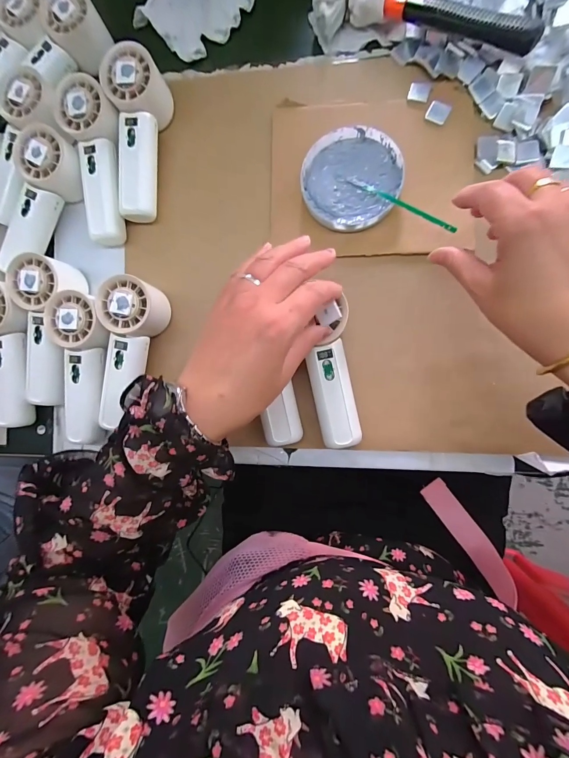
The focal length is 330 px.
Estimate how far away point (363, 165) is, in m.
0.335
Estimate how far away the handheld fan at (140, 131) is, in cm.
36.0
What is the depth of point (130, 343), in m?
0.329
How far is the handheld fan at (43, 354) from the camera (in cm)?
36.4
